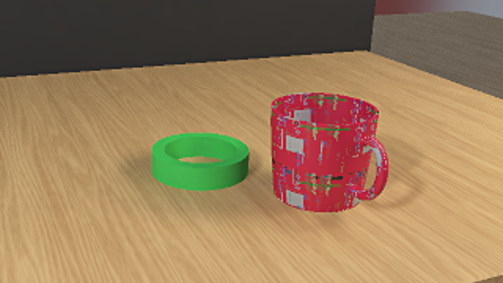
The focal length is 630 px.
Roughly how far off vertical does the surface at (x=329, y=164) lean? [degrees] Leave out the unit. 5
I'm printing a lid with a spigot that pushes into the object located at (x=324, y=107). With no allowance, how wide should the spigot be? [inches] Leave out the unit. 3.7
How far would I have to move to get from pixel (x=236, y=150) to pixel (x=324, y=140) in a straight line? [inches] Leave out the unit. 5.2
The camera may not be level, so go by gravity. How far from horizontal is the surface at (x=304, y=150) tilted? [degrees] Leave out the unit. 86
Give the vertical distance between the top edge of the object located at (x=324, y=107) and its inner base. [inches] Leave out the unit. 3.3
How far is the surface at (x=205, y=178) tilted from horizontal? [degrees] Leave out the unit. 90
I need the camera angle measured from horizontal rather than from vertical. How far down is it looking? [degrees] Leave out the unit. 21
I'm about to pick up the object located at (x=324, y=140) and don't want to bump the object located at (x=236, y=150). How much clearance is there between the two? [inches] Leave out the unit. 1.2
